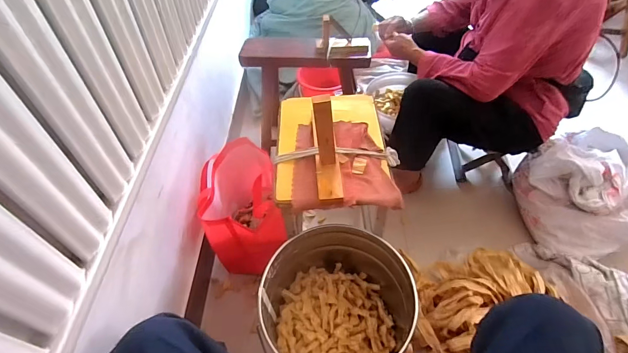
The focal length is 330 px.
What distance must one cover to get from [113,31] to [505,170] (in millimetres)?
1199

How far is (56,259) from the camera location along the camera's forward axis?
41.2 centimetres

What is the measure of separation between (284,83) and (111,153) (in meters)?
1.05

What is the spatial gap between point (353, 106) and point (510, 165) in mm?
690

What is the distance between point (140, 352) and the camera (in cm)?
45.5

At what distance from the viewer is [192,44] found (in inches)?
33.82

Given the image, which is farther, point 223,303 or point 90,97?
point 223,303

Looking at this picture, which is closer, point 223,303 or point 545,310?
point 545,310

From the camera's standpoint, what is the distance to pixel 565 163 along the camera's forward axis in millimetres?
875

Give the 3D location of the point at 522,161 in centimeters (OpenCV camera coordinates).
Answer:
(68.8, -4.8, 108.0)

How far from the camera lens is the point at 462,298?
778 mm

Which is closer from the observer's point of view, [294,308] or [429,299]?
[294,308]

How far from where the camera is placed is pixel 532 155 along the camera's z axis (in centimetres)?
103.0

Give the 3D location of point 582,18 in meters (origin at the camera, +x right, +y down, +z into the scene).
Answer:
(0.610, -0.359, 0.738)

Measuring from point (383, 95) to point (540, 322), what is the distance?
0.88m

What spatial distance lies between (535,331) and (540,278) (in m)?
0.43

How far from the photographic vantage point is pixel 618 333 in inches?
27.29

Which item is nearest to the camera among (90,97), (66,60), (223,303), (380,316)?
(66,60)

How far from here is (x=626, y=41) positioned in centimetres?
161.3

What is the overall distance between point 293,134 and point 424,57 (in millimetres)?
422

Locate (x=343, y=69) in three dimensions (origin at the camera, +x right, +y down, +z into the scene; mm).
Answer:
(87, -316, 981)

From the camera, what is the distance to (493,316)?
1.606 ft

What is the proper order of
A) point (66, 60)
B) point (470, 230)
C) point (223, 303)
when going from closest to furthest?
point (66, 60)
point (223, 303)
point (470, 230)
